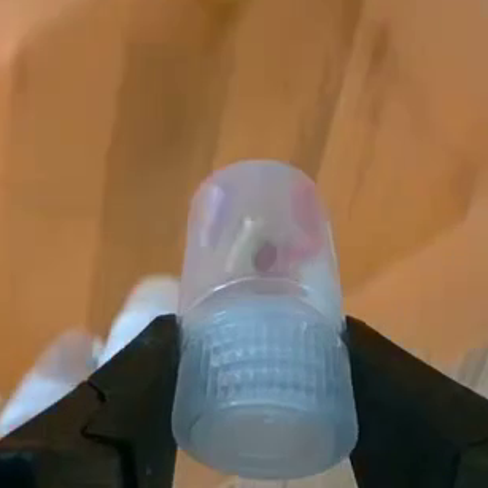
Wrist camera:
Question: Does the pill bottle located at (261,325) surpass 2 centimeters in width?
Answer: yes

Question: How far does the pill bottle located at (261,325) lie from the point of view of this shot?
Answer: ~9.4 centimeters

